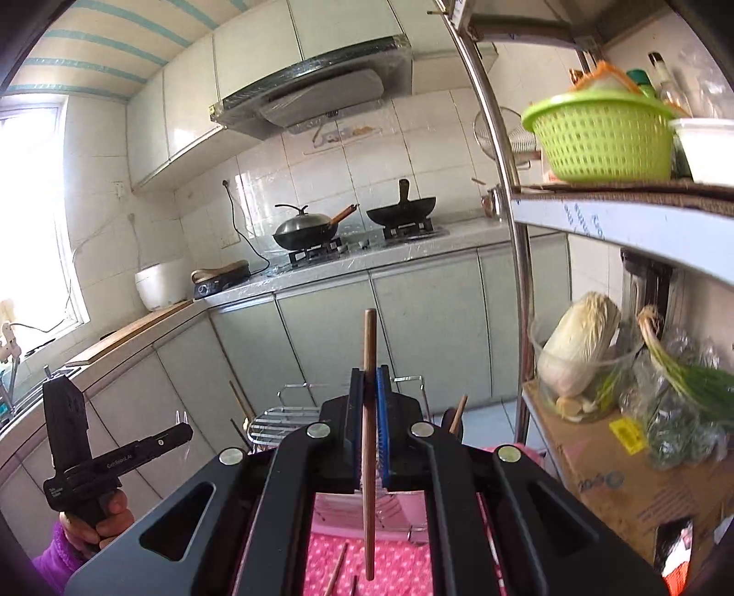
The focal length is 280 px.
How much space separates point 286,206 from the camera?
59.82 inches

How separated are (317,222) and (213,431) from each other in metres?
1.039

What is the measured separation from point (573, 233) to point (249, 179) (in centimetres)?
169.8

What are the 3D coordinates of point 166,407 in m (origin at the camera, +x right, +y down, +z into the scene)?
(-0.751, 0.391, 0.801)

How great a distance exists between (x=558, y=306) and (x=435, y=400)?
2.617ft

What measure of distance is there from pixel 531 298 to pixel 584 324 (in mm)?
126

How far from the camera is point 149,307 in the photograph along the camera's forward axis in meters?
1.172

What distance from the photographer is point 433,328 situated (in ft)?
3.405

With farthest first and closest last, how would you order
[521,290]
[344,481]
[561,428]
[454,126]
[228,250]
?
[228,250] > [454,126] > [521,290] > [561,428] > [344,481]

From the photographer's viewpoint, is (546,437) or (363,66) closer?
(546,437)

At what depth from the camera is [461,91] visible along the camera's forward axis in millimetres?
1173

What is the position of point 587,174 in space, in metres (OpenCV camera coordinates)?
(0.209, -0.122, 0.189)

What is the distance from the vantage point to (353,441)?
77 millimetres

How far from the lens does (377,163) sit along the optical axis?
54.56 inches

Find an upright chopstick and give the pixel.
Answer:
(368, 440)

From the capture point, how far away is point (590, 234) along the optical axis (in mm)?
223

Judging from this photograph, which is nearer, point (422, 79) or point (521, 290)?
point (521, 290)

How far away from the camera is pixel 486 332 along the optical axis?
1014 mm

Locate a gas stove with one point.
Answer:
[317, 252]
